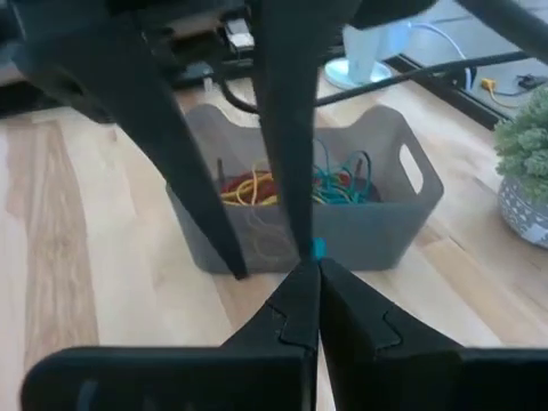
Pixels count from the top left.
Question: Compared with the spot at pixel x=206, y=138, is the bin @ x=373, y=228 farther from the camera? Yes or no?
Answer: no

